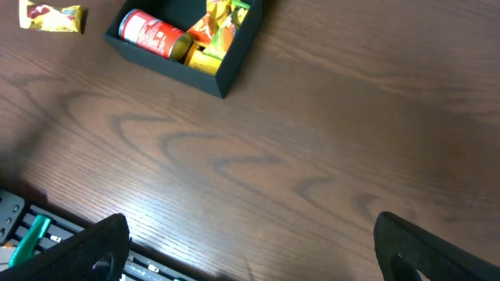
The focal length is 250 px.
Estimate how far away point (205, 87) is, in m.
0.418
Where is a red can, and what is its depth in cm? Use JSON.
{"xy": [148, 32], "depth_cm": 39.4}
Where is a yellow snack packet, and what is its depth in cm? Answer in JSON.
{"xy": [45, 18], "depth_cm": 46.2}
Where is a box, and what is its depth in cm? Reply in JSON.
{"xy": [188, 14], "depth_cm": 47.8}
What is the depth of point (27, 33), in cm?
48.5
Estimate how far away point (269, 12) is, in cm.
47.8
